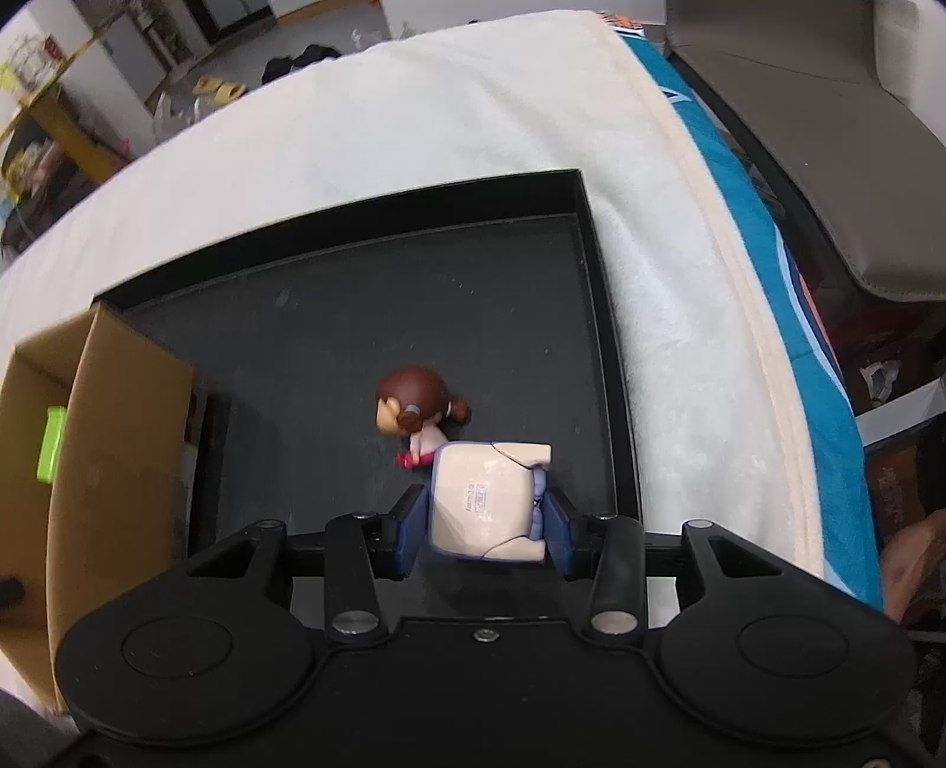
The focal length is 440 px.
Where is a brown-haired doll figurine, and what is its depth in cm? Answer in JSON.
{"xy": [412, 396], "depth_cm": 18.4}
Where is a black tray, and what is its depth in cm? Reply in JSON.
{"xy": [474, 281], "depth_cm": 24.0}
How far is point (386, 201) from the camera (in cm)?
23.7
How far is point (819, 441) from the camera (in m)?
0.169
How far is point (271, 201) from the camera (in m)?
0.314
